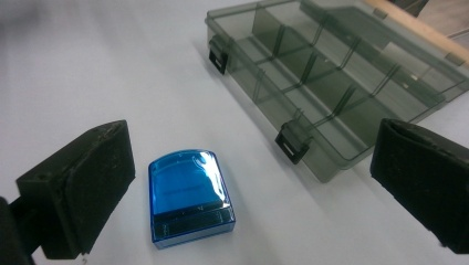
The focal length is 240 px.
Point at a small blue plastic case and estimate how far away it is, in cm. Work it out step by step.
Position in the image: (190, 209)
Endpoints: (174, 152), (196, 239)
Size in pixels = √((196 - 174)² + (239 - 152)²) = 90 px
Physical size ≈ 6.0 cm
Distance = focal length × physical size / size in pixels = 240 × 6.0 / 90 = 16.0 cm
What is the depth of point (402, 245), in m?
0.167
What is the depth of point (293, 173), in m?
0.191
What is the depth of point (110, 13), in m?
0.301
